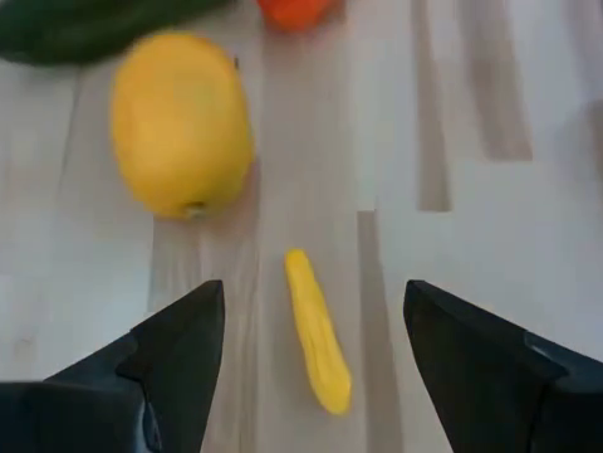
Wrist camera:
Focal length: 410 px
Out of the lemon seen at (x=181, y=123) and the small yellow chili seen at (x=317, y=329), which one is the farther away?
The small yellow chili.
please estimate depth for the surface at (x=229, y=161)
(in centimetres) Roughly is fine.
About 14cm.
Is the gap between the camera and the surface at (x=136, y=140) smaller than 9cm? Reply YES or NO.
NO.
